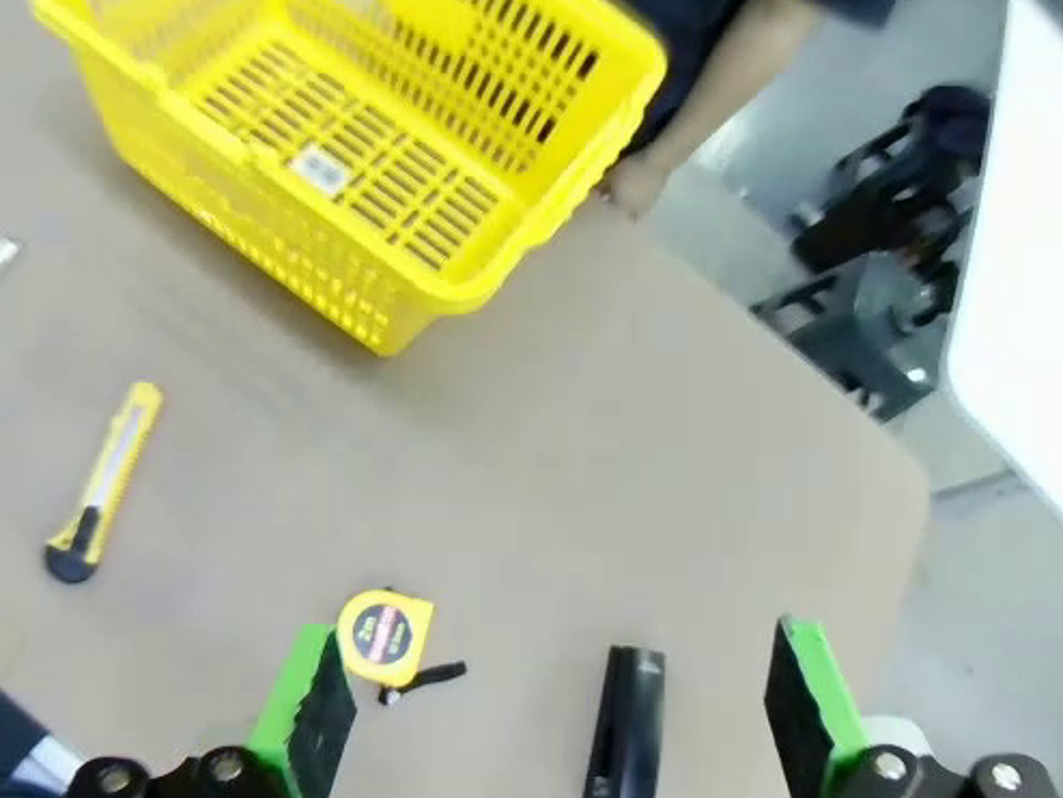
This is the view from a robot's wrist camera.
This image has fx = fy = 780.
Operator: Teleop here, how wide is the tape measure at column 381, row 629 so I can set the jaws, in cm? Roughly is fine.
Robot: 6 centimetres
Operator: Farther one, the yellow slotted plastic shopping basket or the tape measure at column 381, row 629?
Robot: The yellow slotted plastic shopping basket
Operator: Say how far the yellow slotted plastic shopping basket at column 366, row 80 is from the tape measure at column 381, row 629. Use cm. Roughly is fine.
Robot: 44 centimetres
